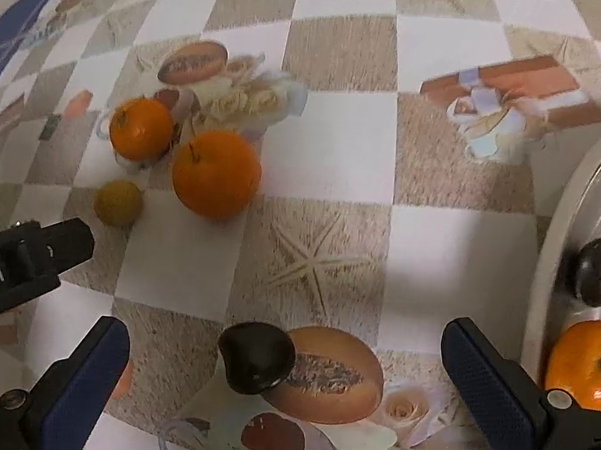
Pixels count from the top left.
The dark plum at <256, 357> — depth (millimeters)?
around 129 millimeters

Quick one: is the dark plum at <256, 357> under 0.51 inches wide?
no

